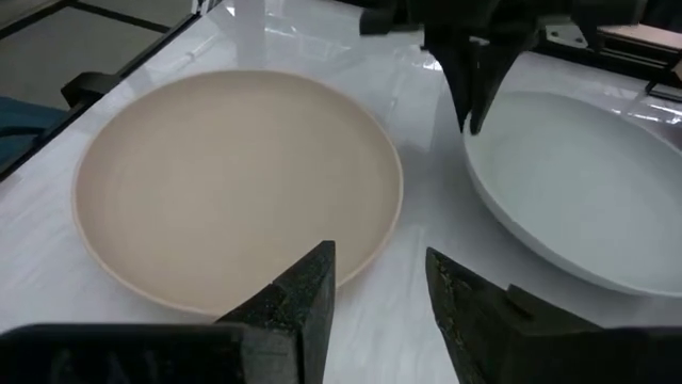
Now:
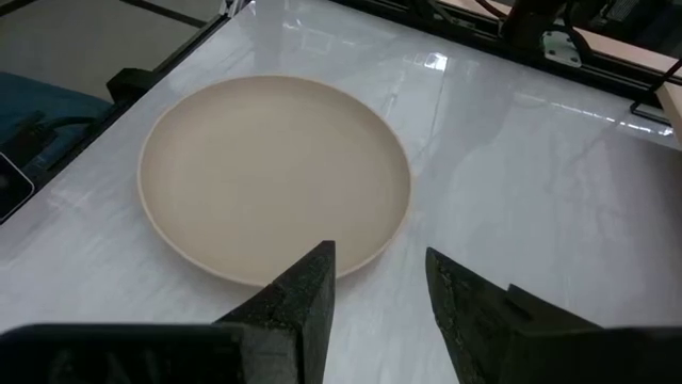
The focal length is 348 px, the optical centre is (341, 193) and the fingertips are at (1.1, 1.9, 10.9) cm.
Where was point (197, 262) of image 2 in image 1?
[143, 292]
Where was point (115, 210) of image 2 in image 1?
[57, 229]
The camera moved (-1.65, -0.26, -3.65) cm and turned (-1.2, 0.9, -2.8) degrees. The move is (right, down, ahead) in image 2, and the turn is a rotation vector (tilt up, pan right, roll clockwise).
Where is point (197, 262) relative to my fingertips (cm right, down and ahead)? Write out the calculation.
In image 1: (143, 292)
Lens distortion: small
Corrected for the turn = (143, 292) rotated by (1.2, -0.9, 2.8) degrees = (132, 275)
Disparity in x = 132 − 197 = -65 px
Pixels from centre = 132 − 341 = -209 px
Depth = (focal length × move right − pixels from centre × move ahead) ÷ disparity = (348 × (-1.65) − (-209) × (-3.65)) ÷ (-65) = (-574.2 − 762.85) ÷ (-65) = -1337.05 ÷ (-65) = 20.6 cm
Right of the camera = (x − centre x) × depth ÷ focal length = (197 − 341) × 20.6 ÷ 348 = -8.5 cm
Down from the camera = (y − centre y) × depth ÷ focal length = (262 − 193) × 20.6 ÷ 348 = 4.1 cm
Offset = (right, down, depth) − fingertips = (-8.5, 4.1, 20.6) − (1.1, 1.9, 10.9) = (-9.6, 2.2, 9.7) cm
If I closed now, would that point be between the fingertips? no
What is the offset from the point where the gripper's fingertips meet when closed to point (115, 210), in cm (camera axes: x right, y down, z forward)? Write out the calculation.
In image 1: (57, 229)
Lens distortion: small
Corrected for the turn = (57, 229) rotated by (1.2, -0.9, 2.8) degrees = (47, 208)
Disparity in x = 47 − 115 = -68 px
Pixels from centre = 47 − 341 = -294 px
Depth = (focal length × move right − pixels from centre × move ahead) ÷ disparity = (348 × (-1.65) − (-294) × (-3.65)) ÷ (-68) = (-574.2 − 1073.1) ÷ (-68) = -1647.3 ÷ (-68) = 24.2 cm
Right of the camera ≈ -16.0 cm
Down from the camera ≈ 1.2 cm
Offset = (right, down, depth) − fingertips = (-16.0, 1.2, 24.2) − (1.1, 1.9, 10.9) = (-17.1, -0.7, 13.3) cm
If I closed now, would that point be between the fingertips? no
